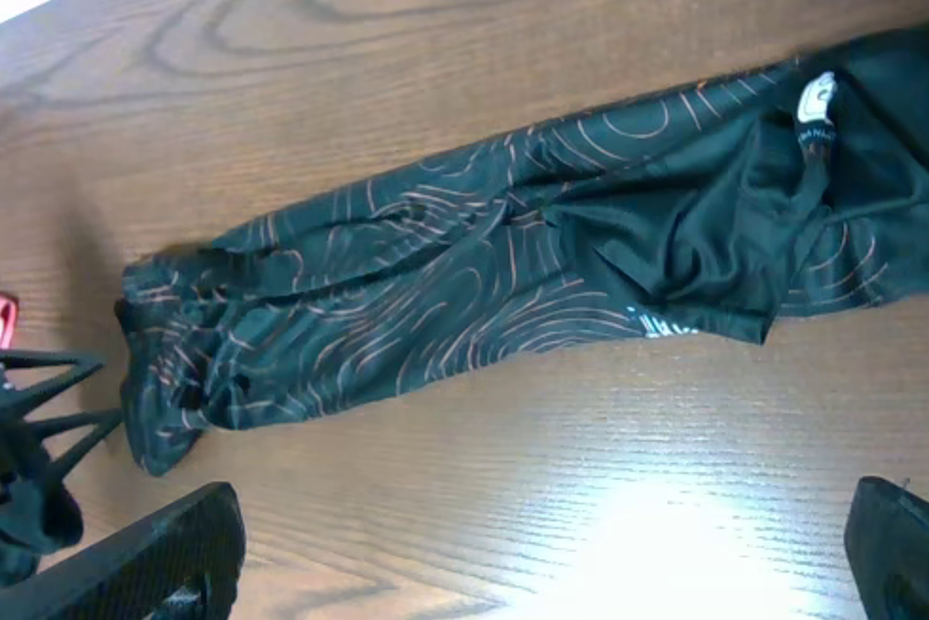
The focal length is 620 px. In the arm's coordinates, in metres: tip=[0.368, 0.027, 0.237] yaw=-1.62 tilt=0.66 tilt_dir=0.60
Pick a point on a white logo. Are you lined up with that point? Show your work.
White logo: at (821, 88)
Going straight down, the gripper lands at: (746, 411)
Gap right in the image ~ 0.041 m
Gap up in the image ~ 0.151 m
Image right, in the arm's axes = (cos(yaw), sin(yaw)) = (cos(-1.62), sin(-1.62)) = (-0.049, -0.999)
Image up, in the arm's axes = (-sin(yaw), cos(yaw)) = (0.999, -0.049)
Move = gap right * image right + gap up * image up = 0.041 * (-0.049, -0.999) + 0.151 * (0.999, -0.049) = (0.149, -0.048) m
Goal = tip + move = (0.368, 0.027) + (0.149, -0.048) = (0.517, -0.021) m
Distance to move = sqrt(0.149**2 + (-0.048)**2) = 0.157 m
Lined up (within 0.02 m)? 0.157 >= 0.02, so no
